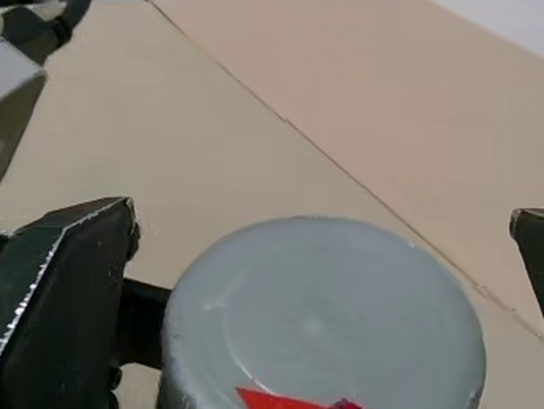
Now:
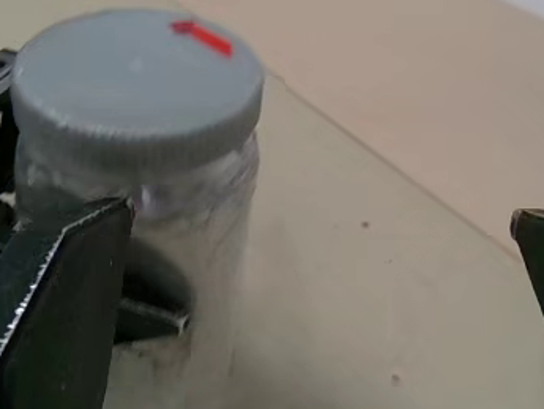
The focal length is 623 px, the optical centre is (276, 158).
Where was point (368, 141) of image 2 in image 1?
[436, 244]
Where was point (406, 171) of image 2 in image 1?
[478, 282]
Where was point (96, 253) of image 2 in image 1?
on the gripper
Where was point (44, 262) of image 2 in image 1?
on the gripper
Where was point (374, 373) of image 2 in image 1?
out of view
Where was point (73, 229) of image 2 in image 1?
on the gripper
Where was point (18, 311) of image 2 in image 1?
on the gripper
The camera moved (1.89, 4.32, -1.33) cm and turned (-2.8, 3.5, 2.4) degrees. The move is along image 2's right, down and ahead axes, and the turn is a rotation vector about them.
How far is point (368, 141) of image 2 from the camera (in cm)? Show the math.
Match in image 1: (436, 244)
Lens distortion: small
Corrected for the turn = (436, 244) rotated by (2.8, -3.5, -2.4) degrees = (398, 206)
Shift in y = 206 - 141 = 65 px
Pixels from centre = 206 - 158 = 48 px
Depth = (focal length × move down - pixels from centre × move ahead) / shift = (623 × 4.32 - 48 × (-1.33)) / 65 = (2691.36 - (-63.84)) / 65 = 2755.2 / 65 = 42.4 cm
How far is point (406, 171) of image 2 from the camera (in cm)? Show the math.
Match in image 1: (478, 282)
Lens distortion: small
Corrected for the turn = (478, 282) rotated by (2.8, -3.5, -2.4) degrees = (439, 241)
Shift in y = 241 - 171 = 70 px
Pixels from centre = 241 - 158 = 83 px
Depth = (focal length × move down - pixels from centre × move ahead) / shift = (623 × 4.32 - 83 × (-1.33)) / 70 = (2691.36 - (-110.39)) / 70 = 2801.75 / 70 = 40.0 cm
